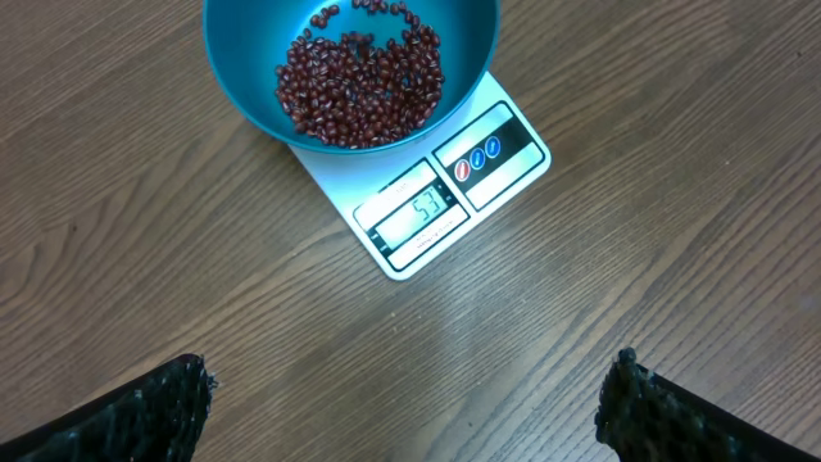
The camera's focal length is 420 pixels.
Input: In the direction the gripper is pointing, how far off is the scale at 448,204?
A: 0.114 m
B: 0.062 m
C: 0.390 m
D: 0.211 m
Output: D
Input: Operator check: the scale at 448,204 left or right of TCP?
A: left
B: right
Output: B
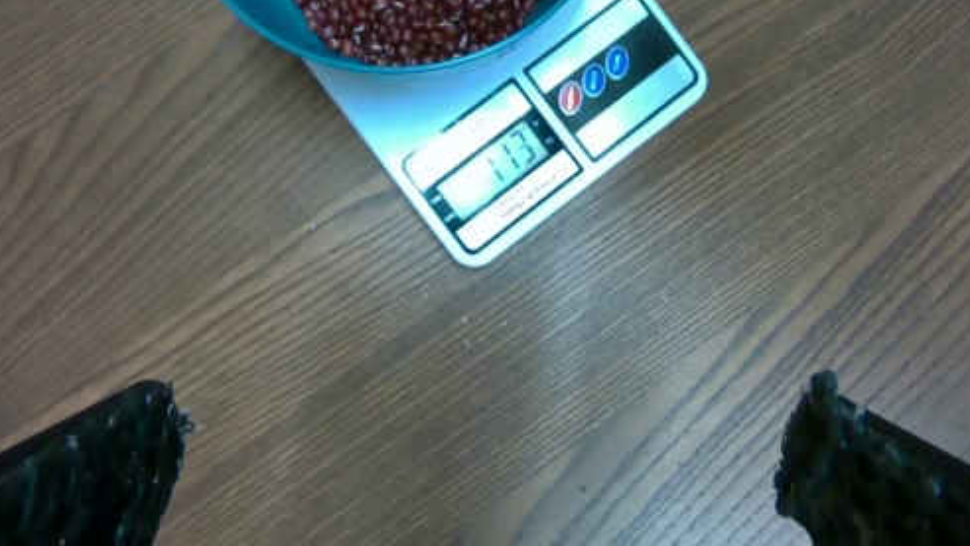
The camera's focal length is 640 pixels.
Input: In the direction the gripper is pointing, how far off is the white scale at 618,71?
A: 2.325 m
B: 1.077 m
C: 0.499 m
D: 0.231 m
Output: D
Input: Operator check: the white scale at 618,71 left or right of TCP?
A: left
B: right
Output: B
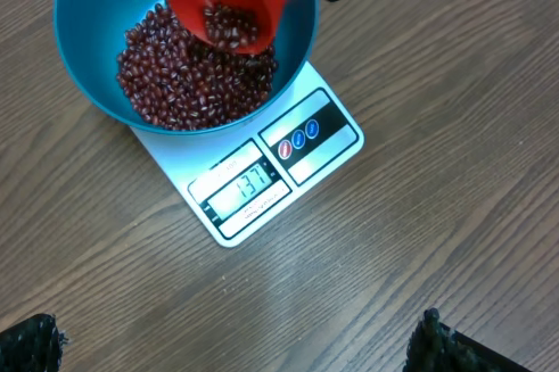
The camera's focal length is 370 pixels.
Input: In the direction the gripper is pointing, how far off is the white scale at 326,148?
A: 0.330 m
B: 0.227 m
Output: B
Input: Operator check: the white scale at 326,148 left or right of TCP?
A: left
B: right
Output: B
